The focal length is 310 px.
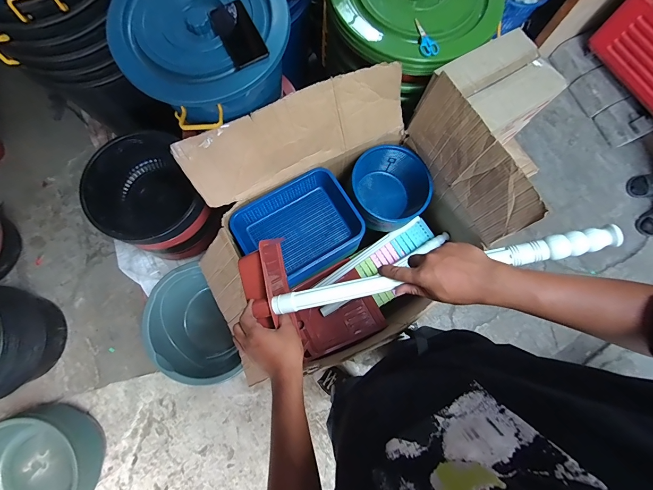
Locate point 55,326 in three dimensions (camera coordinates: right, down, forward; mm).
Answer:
(-1068, 319, 1230)

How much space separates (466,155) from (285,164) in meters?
0.495

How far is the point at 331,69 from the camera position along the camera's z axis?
3.547ft

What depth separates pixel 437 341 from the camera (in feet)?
1.747

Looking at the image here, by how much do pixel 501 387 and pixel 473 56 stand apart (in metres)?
0.800

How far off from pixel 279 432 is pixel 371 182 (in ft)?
2.903

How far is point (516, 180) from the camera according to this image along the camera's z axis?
0.722m

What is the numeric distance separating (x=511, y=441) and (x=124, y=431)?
4.780 feet

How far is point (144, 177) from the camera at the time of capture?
3.682 feet

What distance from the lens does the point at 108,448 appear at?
1.202 metres

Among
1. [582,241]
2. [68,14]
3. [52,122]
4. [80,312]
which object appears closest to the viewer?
[582,241]

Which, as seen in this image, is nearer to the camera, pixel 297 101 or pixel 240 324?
pixel 240 324

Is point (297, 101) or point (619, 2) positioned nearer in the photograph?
point (297, 101)

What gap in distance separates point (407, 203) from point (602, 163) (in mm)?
1186

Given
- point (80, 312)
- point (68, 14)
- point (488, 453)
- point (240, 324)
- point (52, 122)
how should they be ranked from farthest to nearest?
point (52, 122)
point (80, 312)
point (68, 14)
point (240, 324)
point (488, 453)

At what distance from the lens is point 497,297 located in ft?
1.305

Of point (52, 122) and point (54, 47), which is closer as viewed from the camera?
point (54, 47)

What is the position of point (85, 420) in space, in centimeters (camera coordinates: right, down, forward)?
(-87.7, 63.8, 113.8)

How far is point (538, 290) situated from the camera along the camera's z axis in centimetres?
38.4

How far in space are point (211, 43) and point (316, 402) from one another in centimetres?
123.2

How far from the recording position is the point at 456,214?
994mm

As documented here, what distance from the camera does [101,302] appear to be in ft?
4.249

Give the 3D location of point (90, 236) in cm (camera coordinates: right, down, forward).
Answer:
(-104.9, -3.7, 138.5)
